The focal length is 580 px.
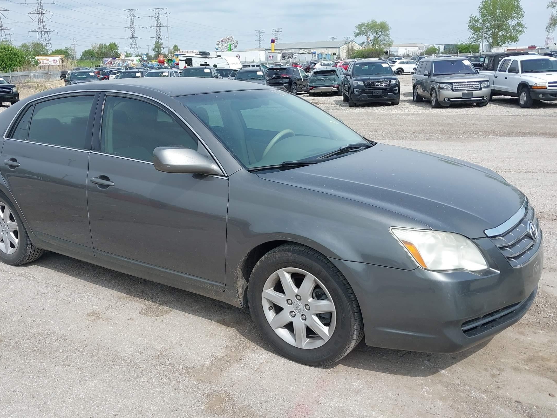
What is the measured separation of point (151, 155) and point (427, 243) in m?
2.08

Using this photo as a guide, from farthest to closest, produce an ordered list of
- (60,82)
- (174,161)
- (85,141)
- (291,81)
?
(60,82) > (291,81) > (85,141) > (174,161)

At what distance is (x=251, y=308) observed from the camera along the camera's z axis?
379 centimetres

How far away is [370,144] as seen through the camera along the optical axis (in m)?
4.83

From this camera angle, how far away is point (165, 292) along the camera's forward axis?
190 inches

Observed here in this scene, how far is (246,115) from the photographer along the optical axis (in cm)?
442

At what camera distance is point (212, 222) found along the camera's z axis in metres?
3.81

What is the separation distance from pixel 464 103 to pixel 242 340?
19.5 meters

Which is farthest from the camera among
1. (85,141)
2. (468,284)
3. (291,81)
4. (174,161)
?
(291,81)

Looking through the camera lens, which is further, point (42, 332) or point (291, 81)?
point (291, 81)

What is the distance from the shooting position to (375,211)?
330 centimetres

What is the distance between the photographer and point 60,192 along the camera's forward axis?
182 inches

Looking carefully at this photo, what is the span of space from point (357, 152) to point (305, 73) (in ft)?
95.2

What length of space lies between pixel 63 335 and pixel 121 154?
1370 millimetres

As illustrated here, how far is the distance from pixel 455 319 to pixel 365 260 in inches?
22.4

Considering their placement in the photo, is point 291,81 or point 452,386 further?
point 291,81

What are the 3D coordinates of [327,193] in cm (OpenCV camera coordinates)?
(29, -9, 347)

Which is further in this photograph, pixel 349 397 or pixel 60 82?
pixel 60 82

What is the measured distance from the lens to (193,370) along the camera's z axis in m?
3.58

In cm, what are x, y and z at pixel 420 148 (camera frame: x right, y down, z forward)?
(283, -120, 1180)

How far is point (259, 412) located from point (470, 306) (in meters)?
1.27

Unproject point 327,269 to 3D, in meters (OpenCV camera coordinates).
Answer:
(0.28, 0.35, 3.34)

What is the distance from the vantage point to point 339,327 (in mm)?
3381
